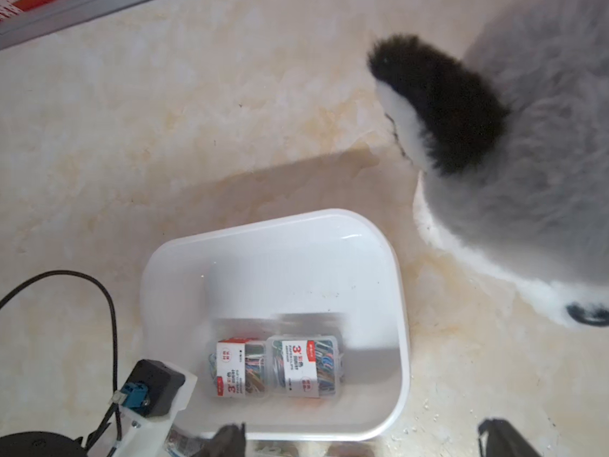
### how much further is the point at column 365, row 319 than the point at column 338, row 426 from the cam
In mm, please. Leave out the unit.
49

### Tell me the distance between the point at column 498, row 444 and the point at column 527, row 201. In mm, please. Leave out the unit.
60

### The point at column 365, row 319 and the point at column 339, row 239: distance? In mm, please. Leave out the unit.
74

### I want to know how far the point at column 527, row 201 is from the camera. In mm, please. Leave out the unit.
95

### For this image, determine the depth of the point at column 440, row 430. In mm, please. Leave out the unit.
295

